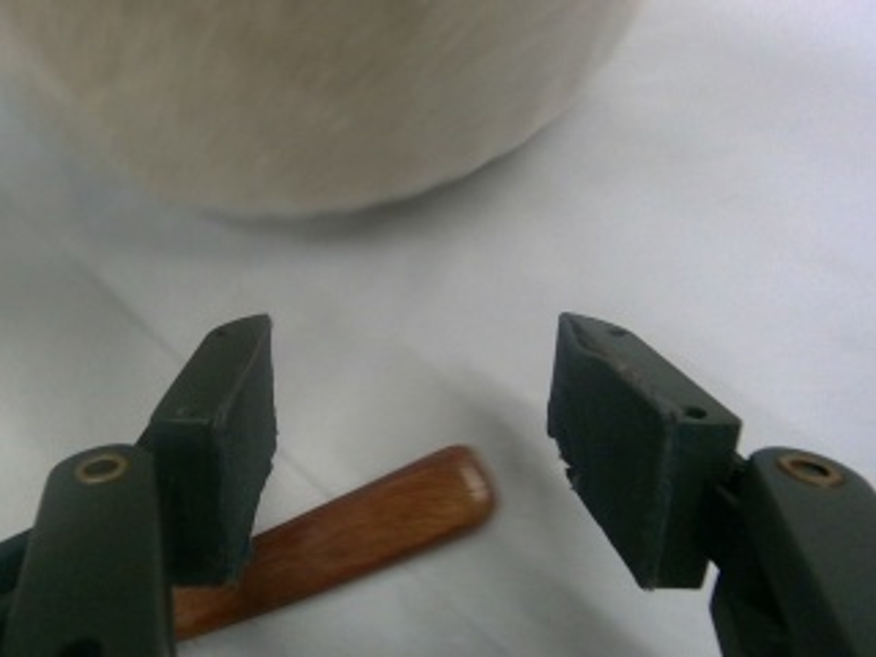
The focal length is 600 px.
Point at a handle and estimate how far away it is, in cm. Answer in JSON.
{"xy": [370, 526], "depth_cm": 11.3}
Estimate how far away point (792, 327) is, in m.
0.13
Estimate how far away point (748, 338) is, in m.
0.13
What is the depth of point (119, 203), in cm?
16.2
